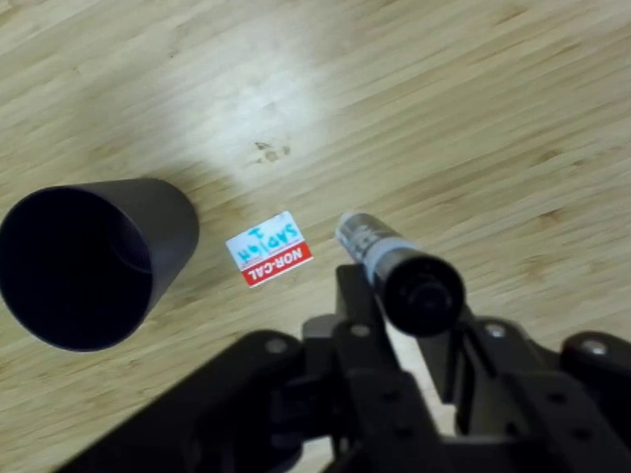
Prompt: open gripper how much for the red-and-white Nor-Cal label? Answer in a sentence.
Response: I'd estimate 5.1 centimetres.

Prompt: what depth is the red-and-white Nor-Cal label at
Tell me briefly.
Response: Around 41.0 centimetres.

